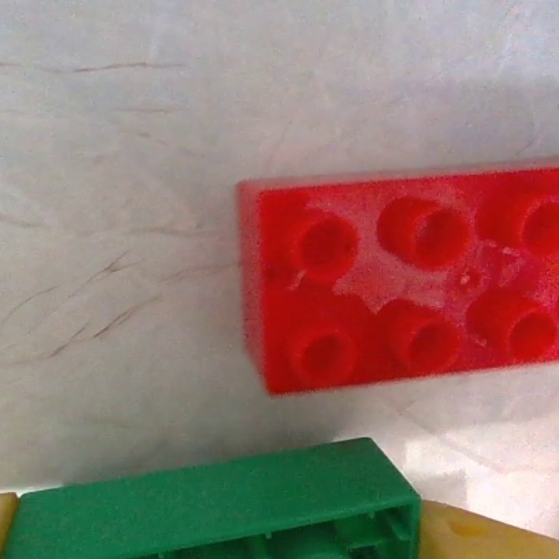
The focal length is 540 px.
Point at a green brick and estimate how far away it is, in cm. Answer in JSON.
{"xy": [278, 554], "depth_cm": 8.5}
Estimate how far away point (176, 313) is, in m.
0.097
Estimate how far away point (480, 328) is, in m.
0.084
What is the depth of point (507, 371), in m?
0.108
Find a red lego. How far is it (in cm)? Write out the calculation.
Pixel: (390, 276)
Opposite edges: (446, 174), (456, 371)
Size in pixels = √((456 − 446)² + (371 − 174)²) = 197 px
Actual size ≈ 3.1 cm
Depth = focal length × actual size / size in pixels = 540 × 3.1 / 197 = 8.5 cm
